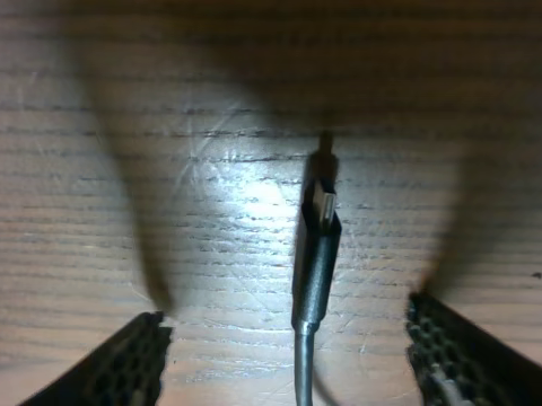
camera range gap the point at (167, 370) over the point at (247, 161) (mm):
55
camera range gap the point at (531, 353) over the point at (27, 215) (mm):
28
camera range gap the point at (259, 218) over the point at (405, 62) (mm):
21
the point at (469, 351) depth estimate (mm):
68
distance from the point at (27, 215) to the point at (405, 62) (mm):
79
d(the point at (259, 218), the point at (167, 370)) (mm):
77
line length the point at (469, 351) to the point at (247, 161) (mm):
54
